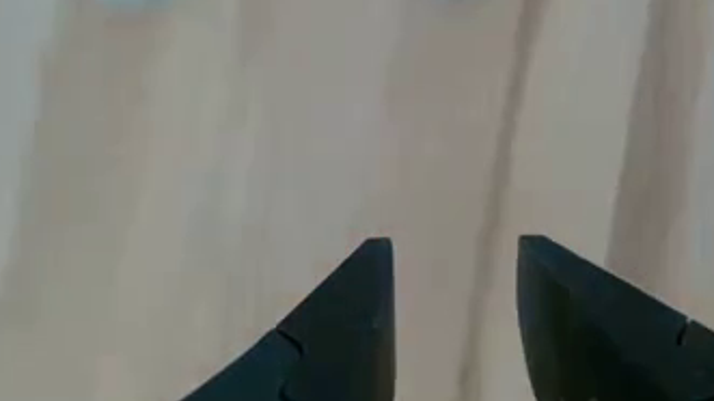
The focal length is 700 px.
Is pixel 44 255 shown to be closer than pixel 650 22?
No

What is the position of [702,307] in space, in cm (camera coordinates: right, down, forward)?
(13.1, 4.0, 26.4)

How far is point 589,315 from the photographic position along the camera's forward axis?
7.7 cm

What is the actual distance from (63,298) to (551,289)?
0.825 ft

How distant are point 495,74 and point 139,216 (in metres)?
0.15

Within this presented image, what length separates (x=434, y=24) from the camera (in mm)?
273

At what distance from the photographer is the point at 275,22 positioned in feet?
0.92

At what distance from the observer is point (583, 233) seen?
26.8 centimetres

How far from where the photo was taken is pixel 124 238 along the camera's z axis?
289 millimetres

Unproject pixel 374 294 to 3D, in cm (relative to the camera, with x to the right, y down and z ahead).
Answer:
(0.2, 1.1, 8.5)

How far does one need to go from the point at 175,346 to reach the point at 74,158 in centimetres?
8.7

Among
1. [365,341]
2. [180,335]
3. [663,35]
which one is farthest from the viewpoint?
[180,335]

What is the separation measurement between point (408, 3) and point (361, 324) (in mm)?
218

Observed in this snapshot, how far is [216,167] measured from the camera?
28.4cm

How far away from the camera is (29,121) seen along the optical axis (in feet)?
0.96

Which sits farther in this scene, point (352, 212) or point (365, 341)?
point (352, 212)

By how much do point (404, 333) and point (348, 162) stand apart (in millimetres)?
70

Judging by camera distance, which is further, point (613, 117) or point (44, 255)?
point (44, 255)

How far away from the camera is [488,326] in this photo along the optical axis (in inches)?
10.75

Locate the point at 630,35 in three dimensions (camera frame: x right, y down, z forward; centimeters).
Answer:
(10.7, -6.5, 26.4)

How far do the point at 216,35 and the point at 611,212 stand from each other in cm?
17.2

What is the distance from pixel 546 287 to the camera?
89 mm

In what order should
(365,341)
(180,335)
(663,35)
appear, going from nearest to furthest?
1. (365,341)
2. (663,35)
3. (180,335)
